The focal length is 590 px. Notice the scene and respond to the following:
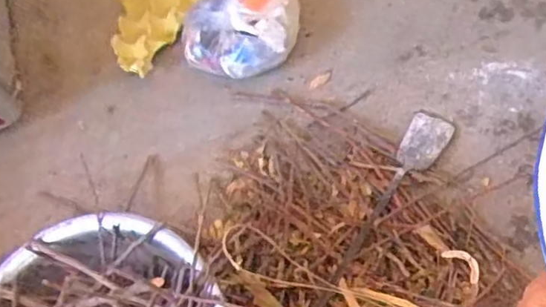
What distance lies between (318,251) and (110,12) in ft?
1.92

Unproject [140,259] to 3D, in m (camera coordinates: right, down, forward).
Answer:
(-0.161, 0.136, 0.771)

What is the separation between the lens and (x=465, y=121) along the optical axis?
877mm

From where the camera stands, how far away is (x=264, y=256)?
81.1 cm

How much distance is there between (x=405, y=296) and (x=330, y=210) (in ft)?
0.57

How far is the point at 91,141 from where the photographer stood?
39.35 inches

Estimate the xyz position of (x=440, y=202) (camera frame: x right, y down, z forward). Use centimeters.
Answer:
(24.3, 7.0, 81.1)

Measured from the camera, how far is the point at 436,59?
3.076ft

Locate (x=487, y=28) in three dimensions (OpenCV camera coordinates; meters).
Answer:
(0.358, -0.207, 0.945)

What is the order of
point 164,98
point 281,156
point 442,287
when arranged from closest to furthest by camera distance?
point 442,287, point 281,156, point 164,98

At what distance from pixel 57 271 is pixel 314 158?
14.93 inches

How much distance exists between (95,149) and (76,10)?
0.892 ft

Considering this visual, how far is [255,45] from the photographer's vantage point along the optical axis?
3.120 feet

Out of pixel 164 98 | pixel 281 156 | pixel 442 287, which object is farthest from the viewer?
pixel 164 98

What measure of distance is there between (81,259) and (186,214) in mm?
178

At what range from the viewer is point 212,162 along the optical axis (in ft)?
3.13

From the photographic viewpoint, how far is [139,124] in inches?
39.75

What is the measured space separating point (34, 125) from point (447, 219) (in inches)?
26.26

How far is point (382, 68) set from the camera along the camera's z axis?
3.121 feet

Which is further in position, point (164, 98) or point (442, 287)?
point (164, 98)

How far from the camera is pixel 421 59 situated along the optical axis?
0.94 m

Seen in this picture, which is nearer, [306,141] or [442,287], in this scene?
[442,287]
